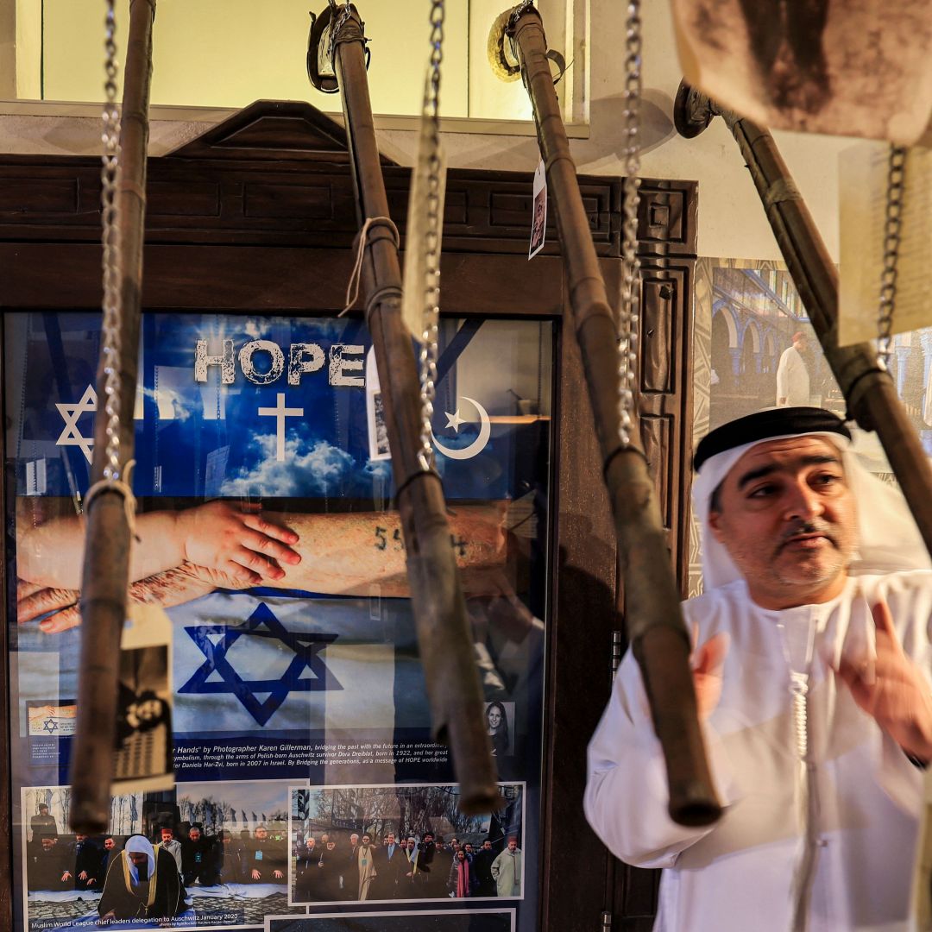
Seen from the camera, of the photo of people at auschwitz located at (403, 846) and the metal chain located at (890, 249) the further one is the photo of people at auschwitz.
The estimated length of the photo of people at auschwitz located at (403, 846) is thirty-six centimetres.
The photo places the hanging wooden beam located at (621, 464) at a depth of one hundred thirty-one centimetres.
